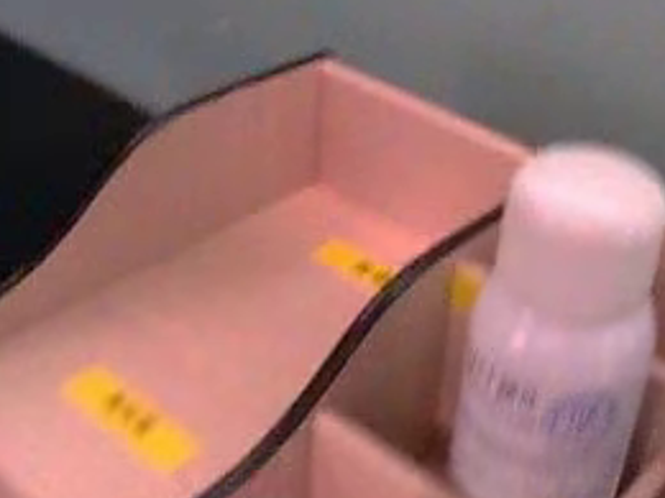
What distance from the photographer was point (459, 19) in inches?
17.70

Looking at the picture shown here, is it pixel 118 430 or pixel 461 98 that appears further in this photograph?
pixel 461 98

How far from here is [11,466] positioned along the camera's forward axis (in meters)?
0.289

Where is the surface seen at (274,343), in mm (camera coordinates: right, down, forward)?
(-18, 31, 334)

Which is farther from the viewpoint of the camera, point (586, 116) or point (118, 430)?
point (586, 116)

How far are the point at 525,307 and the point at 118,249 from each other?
0.175m

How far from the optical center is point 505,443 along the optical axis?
0.766ft

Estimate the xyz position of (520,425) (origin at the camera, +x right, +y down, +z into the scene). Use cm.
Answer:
(4.3, 4.0, 22.8)

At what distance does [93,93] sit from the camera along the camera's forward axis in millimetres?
658

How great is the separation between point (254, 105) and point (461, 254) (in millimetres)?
110

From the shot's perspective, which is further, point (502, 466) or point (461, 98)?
point (461, 98)

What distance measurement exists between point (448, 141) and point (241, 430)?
12.4 centimetres

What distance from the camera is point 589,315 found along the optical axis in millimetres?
213

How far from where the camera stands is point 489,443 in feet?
0.782

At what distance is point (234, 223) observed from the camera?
0.389 meters

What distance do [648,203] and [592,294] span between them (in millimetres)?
23

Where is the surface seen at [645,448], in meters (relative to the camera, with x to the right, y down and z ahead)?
(0.088, 0.056, 0.275)

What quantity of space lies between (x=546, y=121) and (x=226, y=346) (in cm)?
18.9

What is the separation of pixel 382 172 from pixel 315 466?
13.8cm

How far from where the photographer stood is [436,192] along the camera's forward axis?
369 millimetres

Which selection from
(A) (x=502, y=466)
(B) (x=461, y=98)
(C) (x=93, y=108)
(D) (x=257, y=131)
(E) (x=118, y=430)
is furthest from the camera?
(C) (x=93, y=108)

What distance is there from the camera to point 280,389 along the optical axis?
1.035ft

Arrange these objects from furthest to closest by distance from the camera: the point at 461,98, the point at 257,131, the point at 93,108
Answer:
the point at 93,108, the point at 461,98, the point at 257,131
